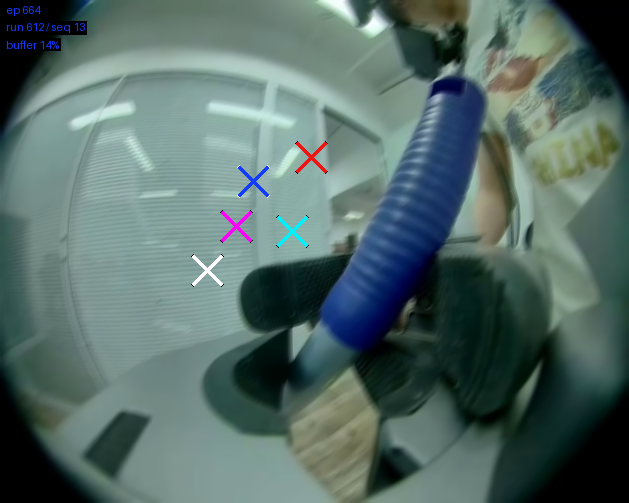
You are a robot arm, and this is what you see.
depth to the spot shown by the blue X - 80.5 centimetres.
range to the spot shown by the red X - 101.0 centimetres.
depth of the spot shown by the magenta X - 76.5 centimetres.
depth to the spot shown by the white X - 68.2 centimetres.
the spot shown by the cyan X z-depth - 94.3 centimetres.
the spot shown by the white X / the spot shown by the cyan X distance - 54.6 centimetres.
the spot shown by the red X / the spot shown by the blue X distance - 48.7 centimetres.
